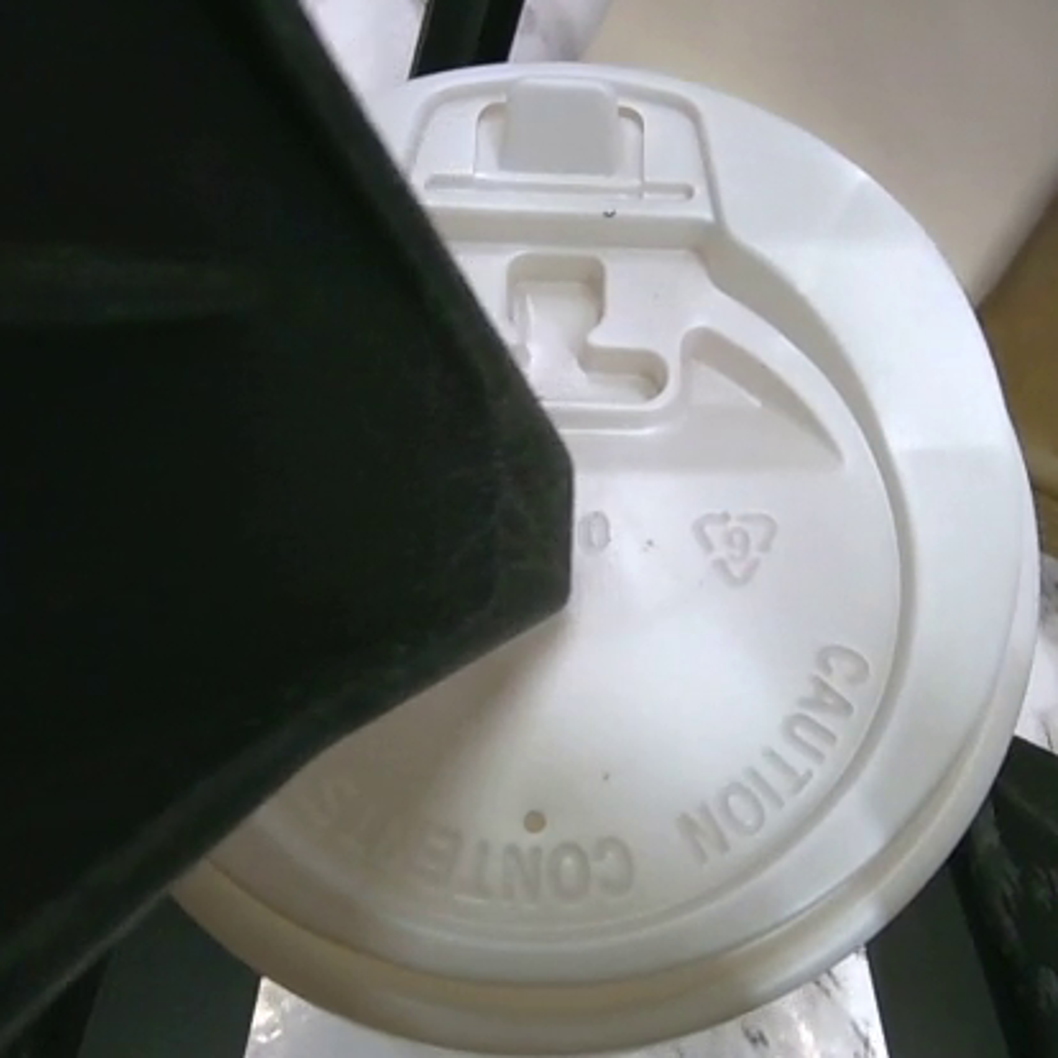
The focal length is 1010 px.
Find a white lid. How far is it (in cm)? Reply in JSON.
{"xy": [624, 831], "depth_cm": 7.4}
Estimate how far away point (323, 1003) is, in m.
0.073
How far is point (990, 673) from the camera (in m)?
0.078
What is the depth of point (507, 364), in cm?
6.0
